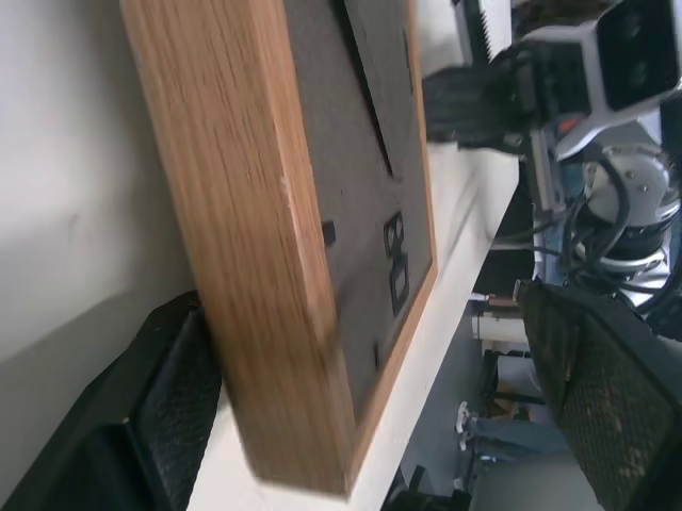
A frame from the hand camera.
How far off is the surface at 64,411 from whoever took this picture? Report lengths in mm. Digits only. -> 73
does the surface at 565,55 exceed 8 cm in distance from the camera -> yes
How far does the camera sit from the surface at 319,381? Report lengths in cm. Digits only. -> 7.7
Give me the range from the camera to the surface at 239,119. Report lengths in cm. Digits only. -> 6.6
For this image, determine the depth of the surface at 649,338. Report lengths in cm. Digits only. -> 6.6
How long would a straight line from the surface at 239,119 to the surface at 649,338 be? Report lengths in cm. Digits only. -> 7.4
